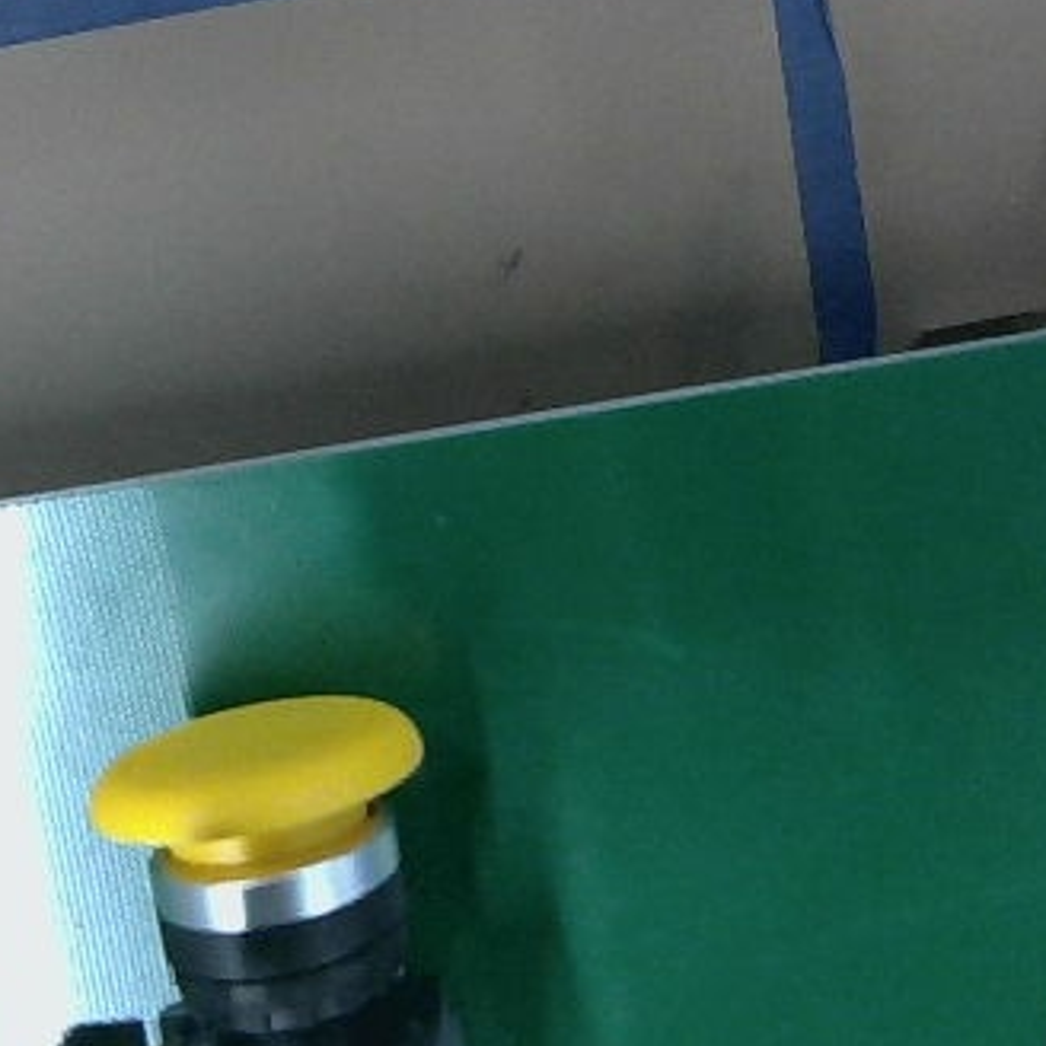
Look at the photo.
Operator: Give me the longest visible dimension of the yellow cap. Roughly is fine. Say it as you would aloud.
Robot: four centimetres
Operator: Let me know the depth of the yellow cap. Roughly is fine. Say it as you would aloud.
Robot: seventeen centimetres
